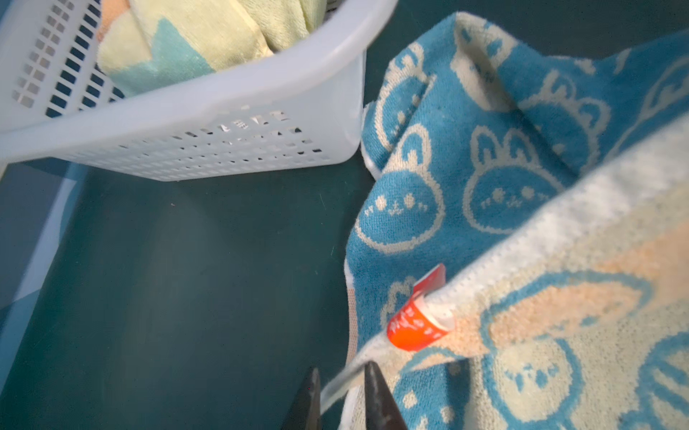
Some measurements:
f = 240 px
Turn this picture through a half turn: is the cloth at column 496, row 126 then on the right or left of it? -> left
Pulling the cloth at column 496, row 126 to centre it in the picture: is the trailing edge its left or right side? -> right
